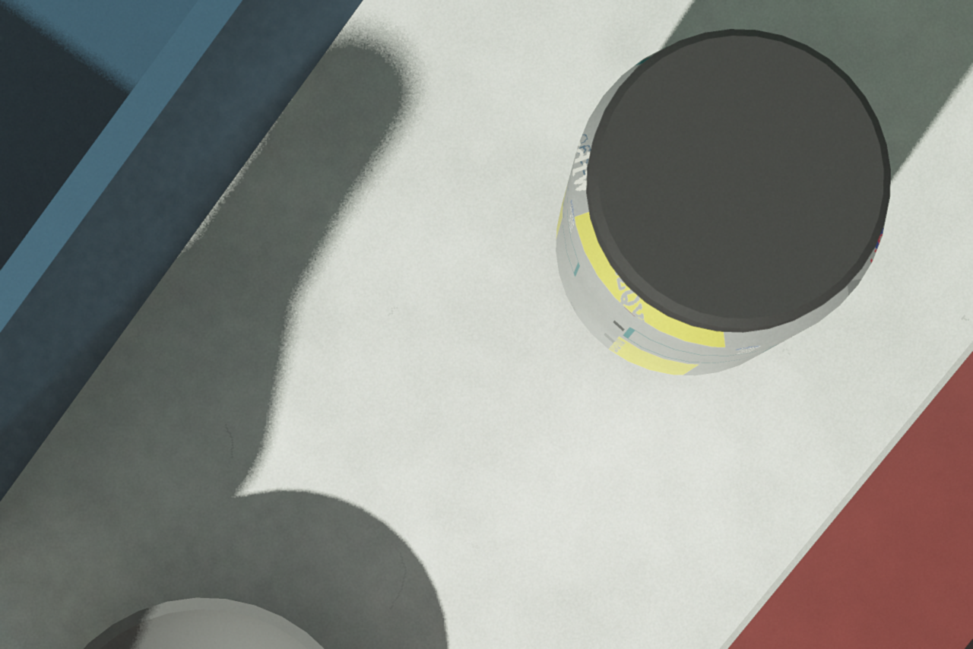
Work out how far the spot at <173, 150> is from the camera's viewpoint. Approx. 0.508 m.
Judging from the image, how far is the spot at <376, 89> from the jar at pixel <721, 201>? Approx. 0.159 m.
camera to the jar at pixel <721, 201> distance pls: Approx. 0.466 m.
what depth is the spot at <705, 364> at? Approx. 0.540 m.
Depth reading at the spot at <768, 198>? Approx. 0.467 m.
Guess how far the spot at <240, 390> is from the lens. Approx. 0.589 m.
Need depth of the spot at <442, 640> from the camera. Approx. 0.583 m.
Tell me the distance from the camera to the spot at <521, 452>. Approx. 0.588 m.
